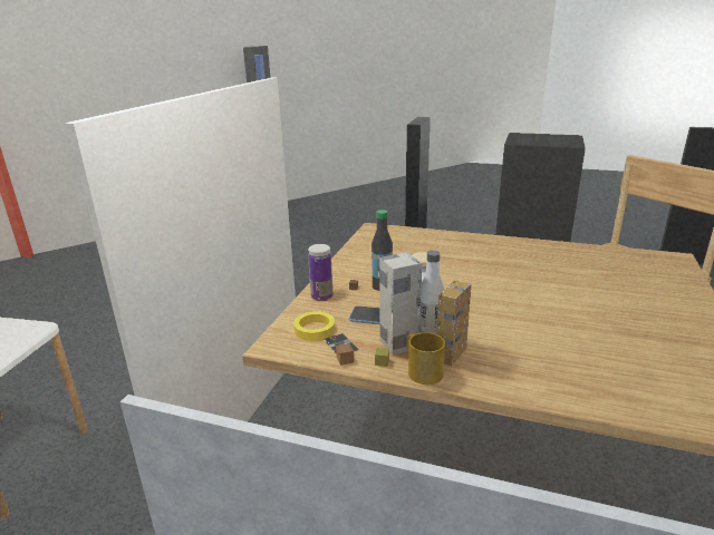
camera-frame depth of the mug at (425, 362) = 3.6 ft
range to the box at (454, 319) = 3.7 ft
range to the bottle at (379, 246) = 4.8 ft
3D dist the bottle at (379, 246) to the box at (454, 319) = 1.3 ft
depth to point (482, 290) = 5.0 ft
